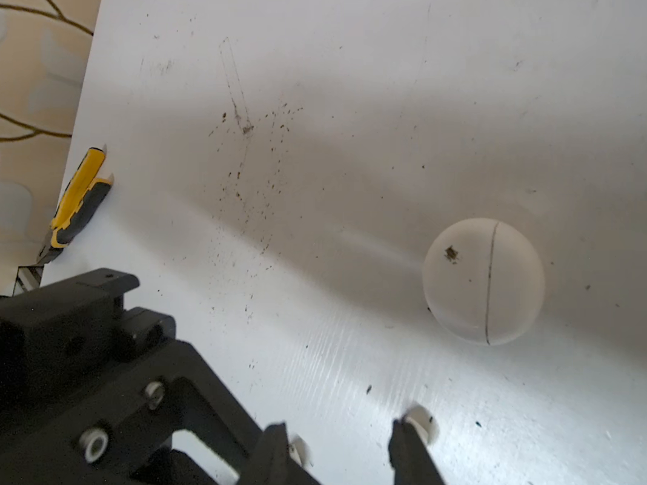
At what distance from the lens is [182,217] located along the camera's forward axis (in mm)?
346

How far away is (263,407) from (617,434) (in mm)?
191

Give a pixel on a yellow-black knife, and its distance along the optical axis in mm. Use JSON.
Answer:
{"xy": [75, 203], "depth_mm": 471}

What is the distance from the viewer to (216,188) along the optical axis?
31.7cm

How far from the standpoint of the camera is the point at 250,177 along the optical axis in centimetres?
29.1

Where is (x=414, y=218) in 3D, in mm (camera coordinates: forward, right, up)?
(206, 47, 12)

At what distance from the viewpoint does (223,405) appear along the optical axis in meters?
0.130

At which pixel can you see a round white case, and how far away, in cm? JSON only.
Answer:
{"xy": [481, 289], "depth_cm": 16.2}

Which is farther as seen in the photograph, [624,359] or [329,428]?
[329,428]

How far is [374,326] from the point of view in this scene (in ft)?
0.719

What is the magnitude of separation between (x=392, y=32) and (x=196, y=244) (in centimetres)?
20.9

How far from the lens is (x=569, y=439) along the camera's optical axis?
0.525 ft

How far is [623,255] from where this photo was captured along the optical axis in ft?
0.492

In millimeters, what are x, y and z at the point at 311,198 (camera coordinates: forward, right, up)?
(253, -7, 26)

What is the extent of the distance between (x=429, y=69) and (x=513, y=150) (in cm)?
6.1

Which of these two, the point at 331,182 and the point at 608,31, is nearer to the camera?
the point at 608,31

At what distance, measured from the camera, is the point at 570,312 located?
16.1 centimetres

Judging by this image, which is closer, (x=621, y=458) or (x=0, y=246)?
(x=621, y=458)

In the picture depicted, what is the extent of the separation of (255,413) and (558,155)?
0.739 ft
